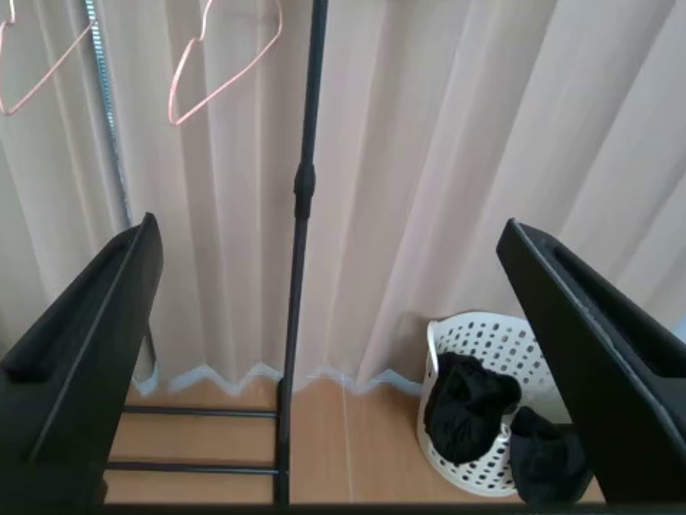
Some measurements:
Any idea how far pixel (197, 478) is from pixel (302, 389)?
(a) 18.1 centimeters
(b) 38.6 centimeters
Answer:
(b) 38.6 centimeters
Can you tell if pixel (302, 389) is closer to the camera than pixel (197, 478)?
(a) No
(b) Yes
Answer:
(a) No
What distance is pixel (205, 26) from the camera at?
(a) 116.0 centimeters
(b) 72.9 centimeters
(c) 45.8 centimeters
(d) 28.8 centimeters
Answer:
(b) 72.9 centimeters
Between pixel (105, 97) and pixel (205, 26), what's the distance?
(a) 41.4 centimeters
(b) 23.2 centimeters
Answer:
(b) 23.2 centimeters
